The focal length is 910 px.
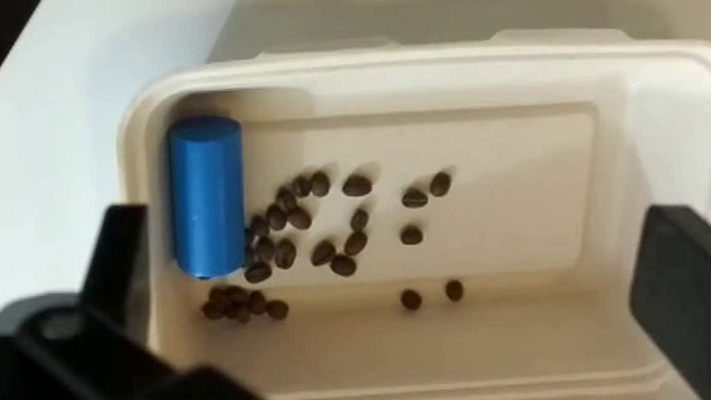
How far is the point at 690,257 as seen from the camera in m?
0.153

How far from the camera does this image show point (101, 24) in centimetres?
34.9

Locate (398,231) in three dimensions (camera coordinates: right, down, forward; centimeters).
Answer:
(1.8, 1.4, 40.8)

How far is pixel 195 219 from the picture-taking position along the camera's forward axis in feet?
1.166

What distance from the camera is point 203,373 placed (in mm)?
97

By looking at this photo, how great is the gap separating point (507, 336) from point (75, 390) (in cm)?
32.4

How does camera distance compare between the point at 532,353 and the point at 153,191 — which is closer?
the point at 153,191

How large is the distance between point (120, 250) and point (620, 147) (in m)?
0.308

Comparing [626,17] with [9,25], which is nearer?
[626,17]

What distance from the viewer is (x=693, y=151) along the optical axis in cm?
38.0

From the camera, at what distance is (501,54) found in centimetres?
34.2

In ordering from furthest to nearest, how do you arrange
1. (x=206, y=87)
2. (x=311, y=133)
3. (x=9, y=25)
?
(x=9, y=25), (x=311, y=133), (x=206, y=87)

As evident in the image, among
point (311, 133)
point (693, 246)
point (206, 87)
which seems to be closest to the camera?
point (693, 246)

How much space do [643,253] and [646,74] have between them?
8.85 inches

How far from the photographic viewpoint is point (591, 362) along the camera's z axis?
1.305 feet

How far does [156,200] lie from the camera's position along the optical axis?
0.349 m

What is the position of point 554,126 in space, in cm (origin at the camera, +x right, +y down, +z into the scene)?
(8.3, -3.2, 40.3)

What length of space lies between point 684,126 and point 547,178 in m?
0.059

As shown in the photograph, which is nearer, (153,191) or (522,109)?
(153,191)

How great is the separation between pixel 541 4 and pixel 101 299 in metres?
0.298

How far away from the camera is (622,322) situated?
414 millimetres

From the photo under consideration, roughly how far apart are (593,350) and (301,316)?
123 mm

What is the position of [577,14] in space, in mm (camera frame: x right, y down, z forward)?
(89, -77, 387)
